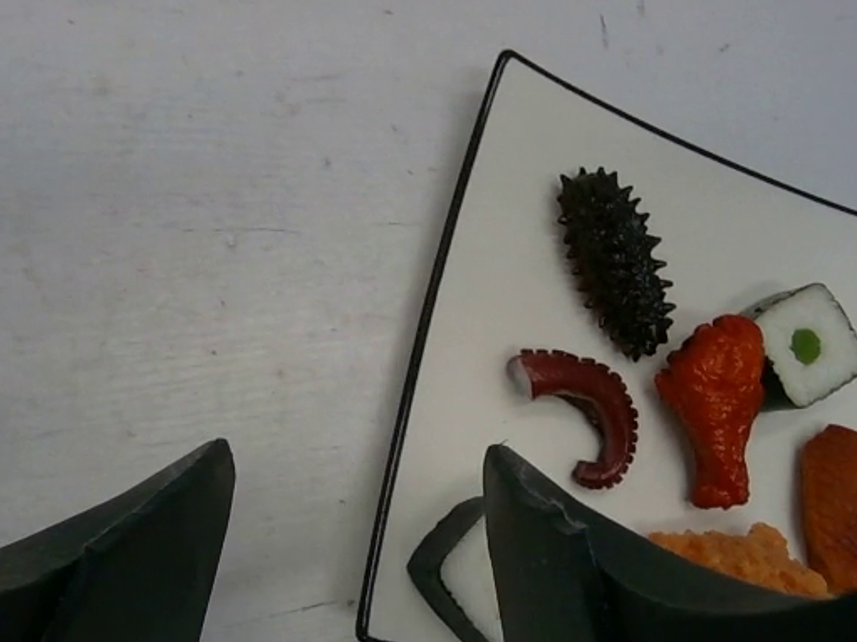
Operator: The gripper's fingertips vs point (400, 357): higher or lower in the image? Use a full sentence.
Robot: In the image, the gripper's fingertips appear lower than point (400, 357).
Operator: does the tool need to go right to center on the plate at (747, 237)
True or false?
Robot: True.
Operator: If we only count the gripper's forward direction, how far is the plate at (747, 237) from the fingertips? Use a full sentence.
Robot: The remaining forward travel before the fingers are even with the plate at (747, 237) is 145 millimetres.
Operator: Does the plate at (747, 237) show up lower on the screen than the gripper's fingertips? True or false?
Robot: False.
